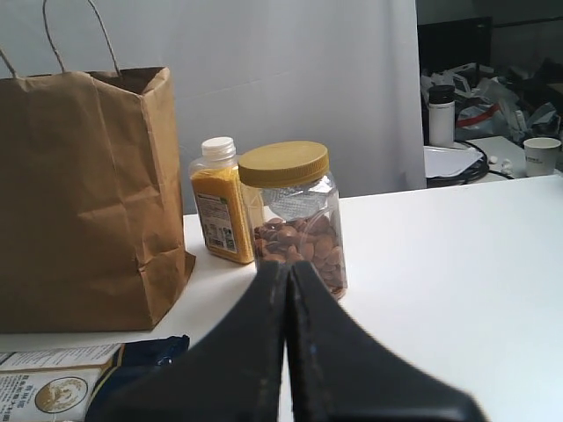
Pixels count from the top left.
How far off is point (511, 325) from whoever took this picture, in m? Close to 0.394m.
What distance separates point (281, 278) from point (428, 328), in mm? My estimate is 349mm.
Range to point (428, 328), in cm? Approximately 40.5cm.
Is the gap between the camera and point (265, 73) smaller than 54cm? no
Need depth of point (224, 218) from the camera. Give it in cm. About 53.7cm from the camera.
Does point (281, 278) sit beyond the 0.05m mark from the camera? yes
